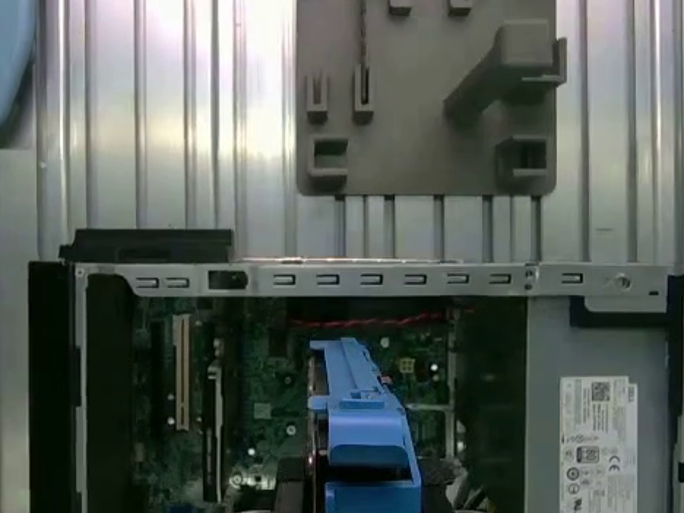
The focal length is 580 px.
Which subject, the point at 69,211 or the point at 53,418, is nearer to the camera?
the point at 53,418

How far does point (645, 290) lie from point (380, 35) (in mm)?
279

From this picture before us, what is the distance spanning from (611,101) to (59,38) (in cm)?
45.1

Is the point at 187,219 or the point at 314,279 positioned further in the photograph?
the point at 187,219

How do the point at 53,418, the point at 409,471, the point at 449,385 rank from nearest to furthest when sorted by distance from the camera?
the point at 409,471 < the point at 53,418 < the point at 449,385

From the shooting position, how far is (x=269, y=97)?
0.47 metres

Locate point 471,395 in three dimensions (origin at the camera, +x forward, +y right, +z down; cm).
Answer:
(42.0, 9.3, 10.0)

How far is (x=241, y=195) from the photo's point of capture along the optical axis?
46.5 cm

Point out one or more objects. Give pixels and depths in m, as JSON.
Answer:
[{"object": "disk", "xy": [360, 437], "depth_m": 0.132}]

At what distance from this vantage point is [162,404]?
43.6cm

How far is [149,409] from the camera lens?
0.44 m

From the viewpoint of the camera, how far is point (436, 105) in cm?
46.5

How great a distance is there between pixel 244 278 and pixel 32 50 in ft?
1.03

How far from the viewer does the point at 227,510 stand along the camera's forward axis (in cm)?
44.1

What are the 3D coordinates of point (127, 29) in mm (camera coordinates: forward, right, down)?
(460, -173, -182)

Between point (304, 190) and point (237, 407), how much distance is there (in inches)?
6.89

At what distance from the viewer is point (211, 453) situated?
0.37 metres

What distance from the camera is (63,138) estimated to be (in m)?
0.46
